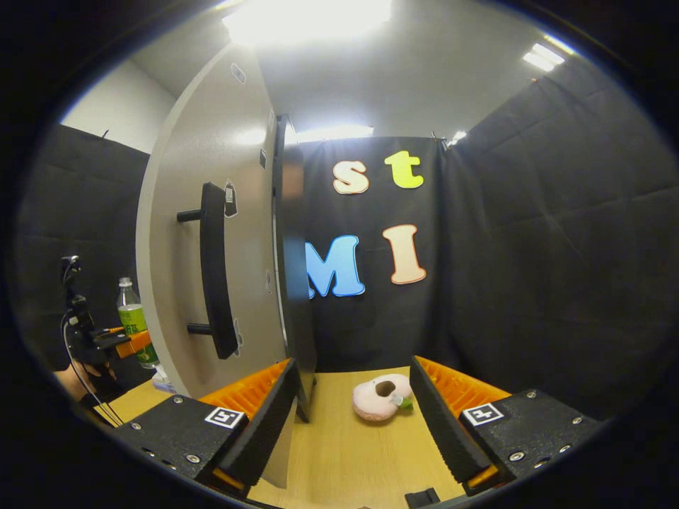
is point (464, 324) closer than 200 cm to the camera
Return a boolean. true
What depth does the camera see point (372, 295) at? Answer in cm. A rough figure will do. 100 cm
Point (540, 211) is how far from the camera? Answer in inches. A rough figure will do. 21 in
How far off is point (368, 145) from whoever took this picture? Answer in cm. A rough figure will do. 119 cm
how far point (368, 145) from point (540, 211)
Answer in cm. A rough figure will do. 101 cm
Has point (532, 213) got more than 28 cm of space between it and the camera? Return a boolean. true
